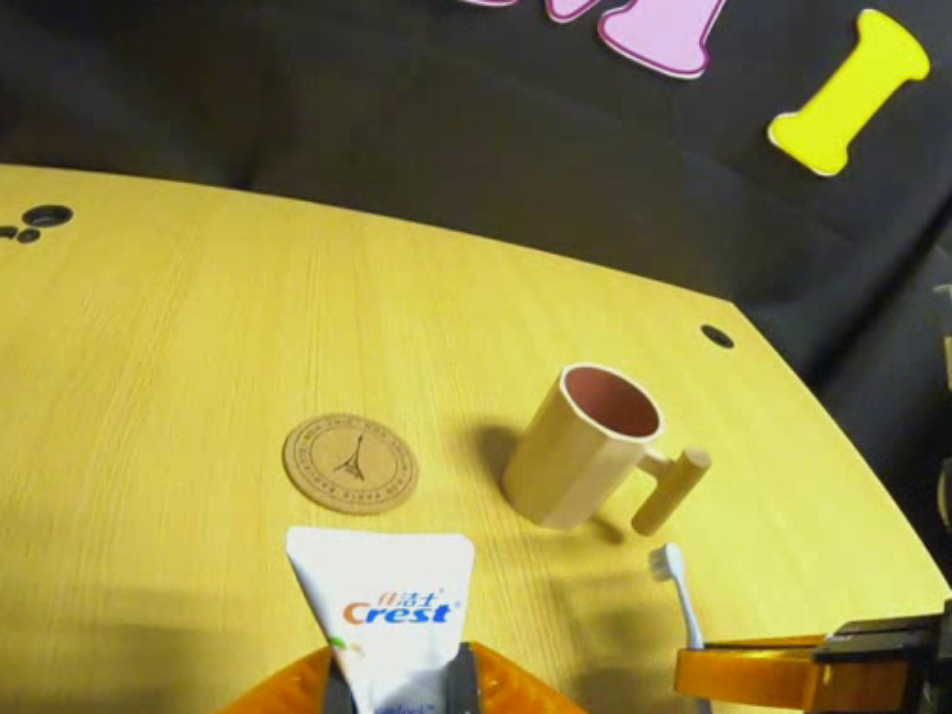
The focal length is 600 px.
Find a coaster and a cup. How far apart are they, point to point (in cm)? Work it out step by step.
Coaster: at (347, 458), depth ≈ 40.8 cm
Cup: at (590, 436), depth ≈ 35.5 cm
Difference in the image plane ≈ 15.4 cm
Depth difference = 40.8 - 35.5 = 5.3 cm
Distance = √(difference in the image plane² + depth difference²) = √(15.4² + 5.3²) = 16.3 cm
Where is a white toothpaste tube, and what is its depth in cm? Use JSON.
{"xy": [381, 577], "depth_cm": 12.3}
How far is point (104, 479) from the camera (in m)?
0.333
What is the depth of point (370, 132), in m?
0.608
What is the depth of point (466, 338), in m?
0.569
